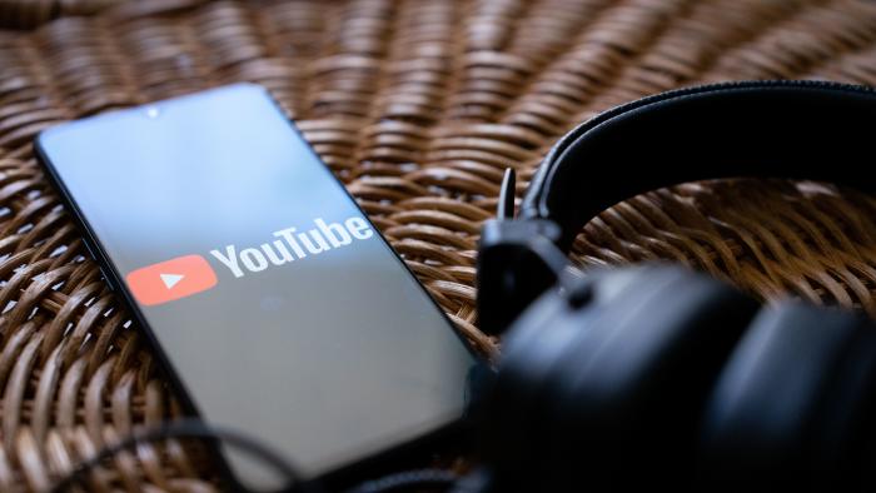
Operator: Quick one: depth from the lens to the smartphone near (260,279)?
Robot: 486mm
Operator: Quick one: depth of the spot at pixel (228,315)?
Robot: 475mm
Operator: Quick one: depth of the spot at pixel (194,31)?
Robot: 622mm
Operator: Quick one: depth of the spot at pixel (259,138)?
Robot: 549mm
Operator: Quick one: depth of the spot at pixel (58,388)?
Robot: 467mm
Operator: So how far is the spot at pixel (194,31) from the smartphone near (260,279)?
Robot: 169mm
